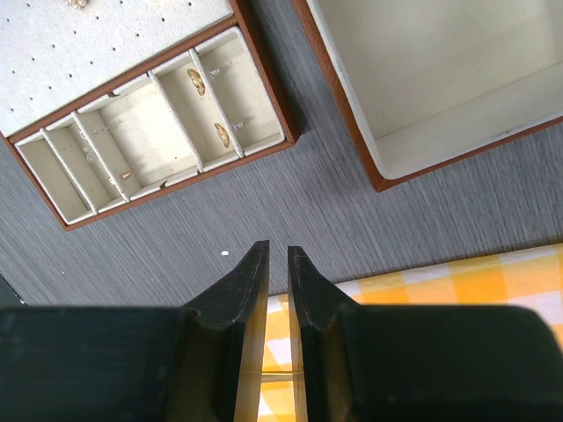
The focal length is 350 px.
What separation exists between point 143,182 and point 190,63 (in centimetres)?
8.1

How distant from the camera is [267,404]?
0.28 m

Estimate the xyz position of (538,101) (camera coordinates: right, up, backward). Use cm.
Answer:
(9.0, 3.8, -12.0)

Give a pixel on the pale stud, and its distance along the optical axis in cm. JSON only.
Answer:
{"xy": [225, 254], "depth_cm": 22.6}

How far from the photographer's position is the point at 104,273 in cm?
25.4

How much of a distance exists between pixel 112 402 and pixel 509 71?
0.610ft

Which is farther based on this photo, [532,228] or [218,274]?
[218,274]

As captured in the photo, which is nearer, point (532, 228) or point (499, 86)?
point (499, 86)

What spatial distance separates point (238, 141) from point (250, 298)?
4.09 inches

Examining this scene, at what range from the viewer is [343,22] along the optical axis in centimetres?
15.5

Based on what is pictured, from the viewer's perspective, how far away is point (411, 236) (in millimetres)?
197

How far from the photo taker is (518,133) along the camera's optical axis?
10.9cm

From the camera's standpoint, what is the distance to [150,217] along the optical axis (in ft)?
0.74

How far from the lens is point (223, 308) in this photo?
0.258 ft

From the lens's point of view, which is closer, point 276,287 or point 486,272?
point 486,272

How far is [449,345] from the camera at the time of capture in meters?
0.03

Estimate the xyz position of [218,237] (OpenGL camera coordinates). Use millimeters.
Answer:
(-41, -17, -222)

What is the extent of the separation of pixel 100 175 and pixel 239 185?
8.7 centimetres
